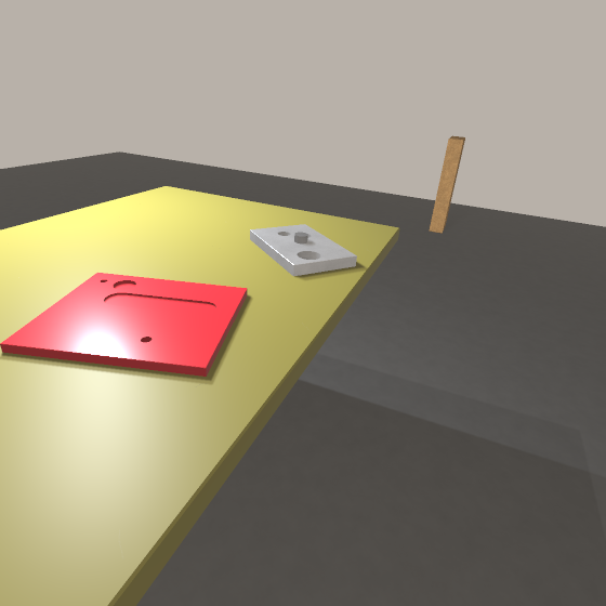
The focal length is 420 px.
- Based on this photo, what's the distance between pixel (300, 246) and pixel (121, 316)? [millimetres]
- 333 mm
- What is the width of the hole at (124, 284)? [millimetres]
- 30 mm
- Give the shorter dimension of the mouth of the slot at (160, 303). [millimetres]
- 35 mm
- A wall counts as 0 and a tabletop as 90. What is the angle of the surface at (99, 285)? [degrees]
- 88 degrees
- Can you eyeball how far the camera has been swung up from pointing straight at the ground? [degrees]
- 62 degrees
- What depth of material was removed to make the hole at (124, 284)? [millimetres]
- 5 mm
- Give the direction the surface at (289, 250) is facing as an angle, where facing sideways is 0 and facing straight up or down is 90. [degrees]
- 90 degrees
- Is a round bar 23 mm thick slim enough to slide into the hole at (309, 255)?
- Yes
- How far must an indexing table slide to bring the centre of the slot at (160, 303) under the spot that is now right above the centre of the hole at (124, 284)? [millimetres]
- 78 mm
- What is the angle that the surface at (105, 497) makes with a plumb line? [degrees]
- 90 degrees
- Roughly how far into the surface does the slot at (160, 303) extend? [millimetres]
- 3 mm
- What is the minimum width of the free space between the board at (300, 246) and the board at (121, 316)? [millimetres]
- 97 mm
